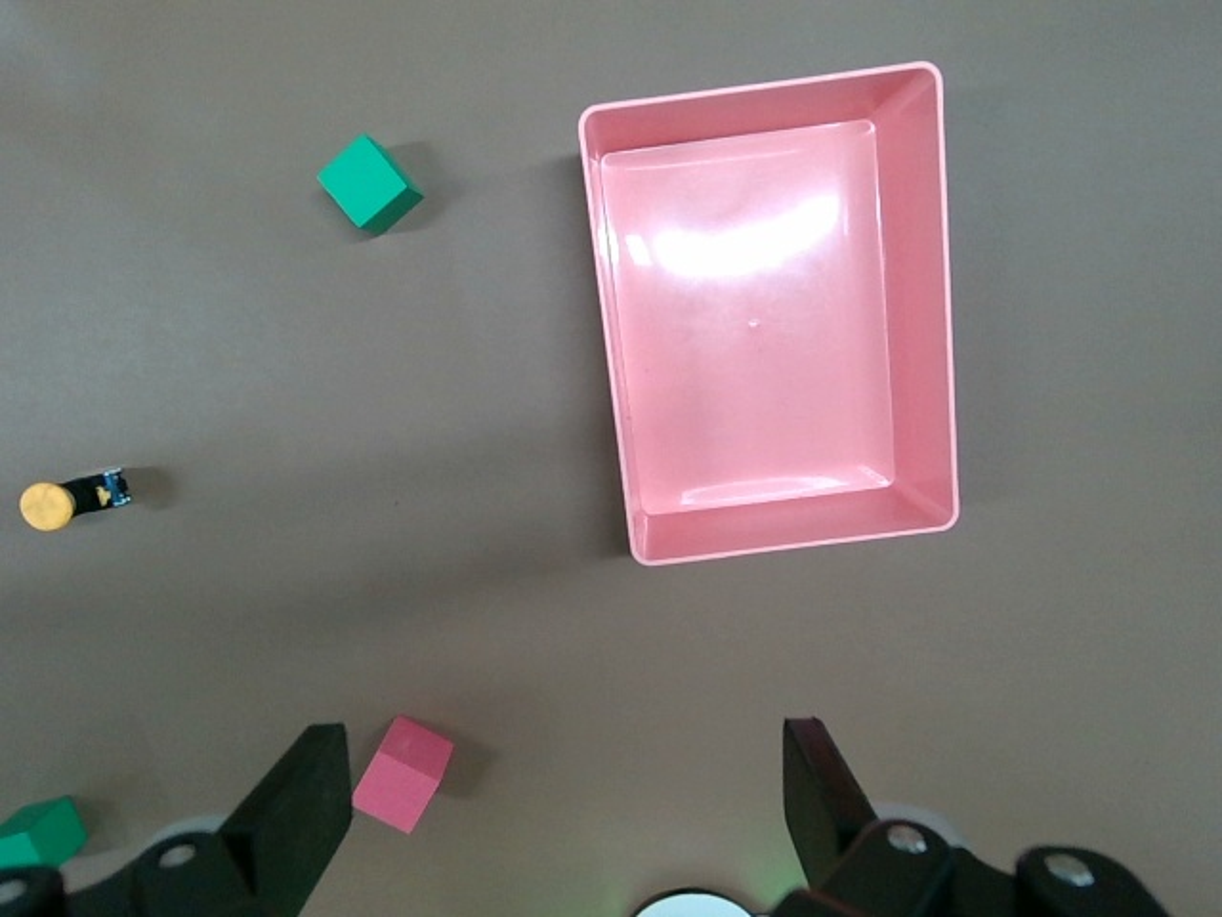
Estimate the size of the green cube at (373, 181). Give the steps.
True size ≈ 5.3 cm
Opposite edges: (341, 209), (395, 163)
Size in pixels = sqrt((395 - 341)^2 + (209 - 163)^2) = 71 px
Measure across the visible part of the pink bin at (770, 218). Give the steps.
True size ≈ 32.8 cm
Opposite edges: (757, 86), (814, 543)
Size in pixels = sqrt((814 - 757)^2 + (543 - 86)^2) = 461 px
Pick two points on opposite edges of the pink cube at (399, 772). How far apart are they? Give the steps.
True size ≈ 6.0 cm
Opposite edges: (372, 758), (434, 791)
Size in pixels = sqrt((434 - 372)^2 + (791 - 758)^2) = 70 px
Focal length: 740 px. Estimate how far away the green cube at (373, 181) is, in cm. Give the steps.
Distance from the camera = focal length * true size / size in pixels = 740 * 5.3 / 71 = 55.2 cm
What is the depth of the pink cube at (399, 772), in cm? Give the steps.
Distance from the camera = focal length * true size / size in pixels = 740 * 6.0 / 70 = 63.4 cm
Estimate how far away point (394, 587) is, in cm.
66.0
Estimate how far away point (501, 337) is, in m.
0.614
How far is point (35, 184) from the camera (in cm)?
59.1
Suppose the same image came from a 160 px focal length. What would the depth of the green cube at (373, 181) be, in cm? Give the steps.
Distance from the camera = focal length * true size / size in pixels = 160 * 5.3 / 71 = 11.9 cm
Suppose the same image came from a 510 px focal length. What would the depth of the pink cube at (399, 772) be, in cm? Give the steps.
Distance from the camera = focal length * true size / size in pixels = 510 * 6.0 / 70 = 43.7 cm
